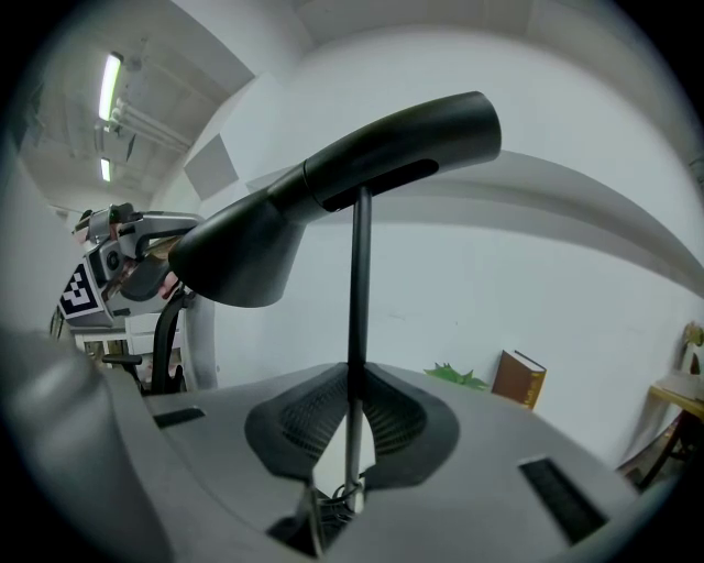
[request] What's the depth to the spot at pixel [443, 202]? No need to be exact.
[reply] Around 0.44 m.
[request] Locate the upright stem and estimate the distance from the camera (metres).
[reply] [360, 276], 0.10 m
